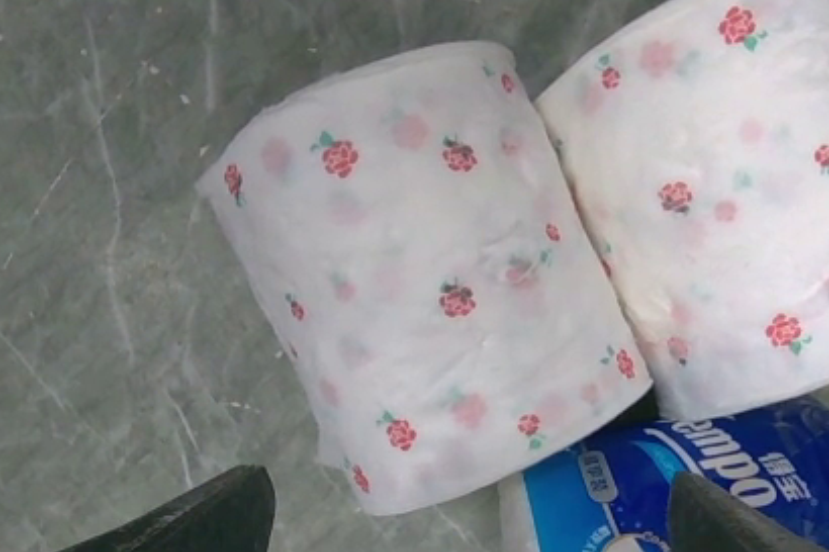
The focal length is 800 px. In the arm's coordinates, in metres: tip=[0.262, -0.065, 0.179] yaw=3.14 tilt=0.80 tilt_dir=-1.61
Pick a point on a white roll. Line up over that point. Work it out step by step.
White roll: pixel (769, 217)
Where the gripper would land: (500, 448)
Error right in the image ≈ 0.074 m
Error up in the image ≈ 0.062 m
Image right, in the arm's axes = (cos(yaw), sin(yaw)) = (cos(3.14), sin(3.14)) = (-1.000, 0.002)
Image up, in the arm's axes = (-sin(yaw), cos(yaw)) = (-0.002, -1.000)
Move = error right × image right + error up × image up = 0.074 × (-1.000, 0.002) + 0.062 × (-0.002, -1.000) = (-0.074, -0.062) m
Target = tip + move = (0.262, -0.065) + (-0.074, -0.062) = (0.188, -0.127) m
Length of the move = √((-0.074)² + (-0.062)²) = 0.097 m
Lined up before the move (within 0.02 m)? 0.097 ≥ 0.02, so no
